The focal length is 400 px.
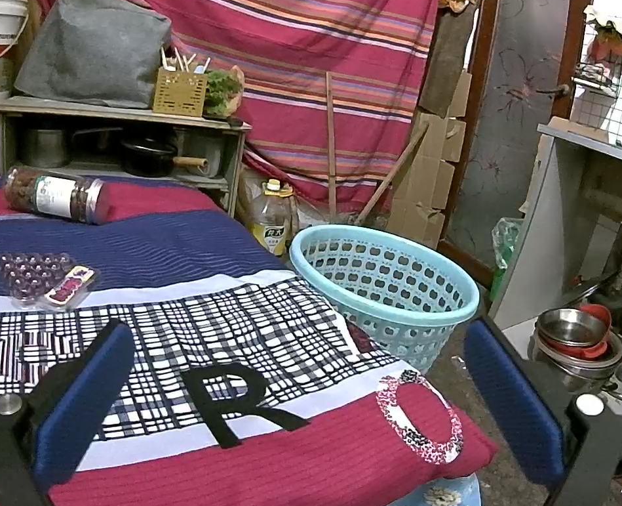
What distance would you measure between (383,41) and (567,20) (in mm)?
879

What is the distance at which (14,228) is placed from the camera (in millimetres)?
397

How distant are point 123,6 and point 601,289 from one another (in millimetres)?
1773

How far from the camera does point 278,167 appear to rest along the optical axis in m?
1.705

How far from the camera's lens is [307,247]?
546 millimetres

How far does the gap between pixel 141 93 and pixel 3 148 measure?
1.477ft

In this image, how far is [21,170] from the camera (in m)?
0.434

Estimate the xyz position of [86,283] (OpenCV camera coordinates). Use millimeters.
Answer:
(-210, 34, 338)

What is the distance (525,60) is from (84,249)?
1.854m

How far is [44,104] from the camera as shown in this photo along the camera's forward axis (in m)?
0.900

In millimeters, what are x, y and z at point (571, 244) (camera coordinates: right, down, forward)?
(901, -1, 1191)

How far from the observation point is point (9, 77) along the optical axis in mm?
954

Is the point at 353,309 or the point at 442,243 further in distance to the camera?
the point at 442,243

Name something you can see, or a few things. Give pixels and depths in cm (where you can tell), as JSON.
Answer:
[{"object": "basket", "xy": [385, 296]}, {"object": "blister tray", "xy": [44, 279], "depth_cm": 32.1}]

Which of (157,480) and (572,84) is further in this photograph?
(572,84)

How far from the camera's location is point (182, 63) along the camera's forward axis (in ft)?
3.519

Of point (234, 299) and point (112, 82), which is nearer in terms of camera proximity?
point (234, 299)

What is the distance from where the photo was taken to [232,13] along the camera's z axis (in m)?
1.317
